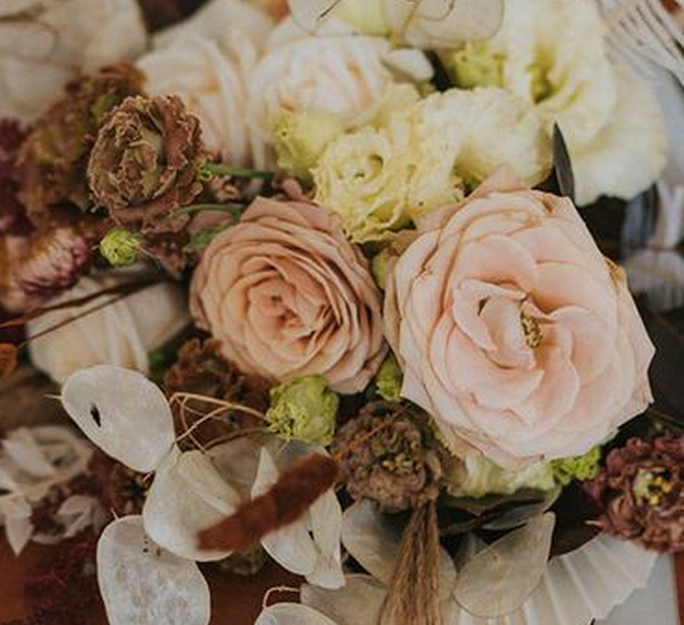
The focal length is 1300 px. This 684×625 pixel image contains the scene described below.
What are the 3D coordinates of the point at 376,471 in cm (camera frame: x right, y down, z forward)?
(1, 6, 50)

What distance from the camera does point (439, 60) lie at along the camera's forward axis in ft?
1.90

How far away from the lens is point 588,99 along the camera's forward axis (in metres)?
0.55

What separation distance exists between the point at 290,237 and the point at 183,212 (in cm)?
5

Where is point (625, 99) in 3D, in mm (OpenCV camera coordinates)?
(125, -94, 576)

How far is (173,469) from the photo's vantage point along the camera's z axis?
48 centimetres

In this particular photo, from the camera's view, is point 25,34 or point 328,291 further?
point 25,34

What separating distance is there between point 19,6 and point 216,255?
0.17m

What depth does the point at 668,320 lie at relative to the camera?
0.56 m

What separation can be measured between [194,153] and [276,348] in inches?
3.2

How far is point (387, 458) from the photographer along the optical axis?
1.65 ft

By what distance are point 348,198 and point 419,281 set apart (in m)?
0.06

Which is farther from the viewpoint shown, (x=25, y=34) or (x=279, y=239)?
(x=25, y=34)

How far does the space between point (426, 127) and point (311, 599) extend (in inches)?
7.4

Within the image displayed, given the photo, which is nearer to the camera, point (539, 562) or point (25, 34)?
point (539, 562)

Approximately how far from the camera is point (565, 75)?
56cm

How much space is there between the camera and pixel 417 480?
0.50 metres

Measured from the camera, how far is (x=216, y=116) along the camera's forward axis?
1.85ft

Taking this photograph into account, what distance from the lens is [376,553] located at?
1.68 ft

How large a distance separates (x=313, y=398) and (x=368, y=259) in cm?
7

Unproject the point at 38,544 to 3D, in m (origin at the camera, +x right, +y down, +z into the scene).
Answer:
(-0.13, 0.10, 0.56)
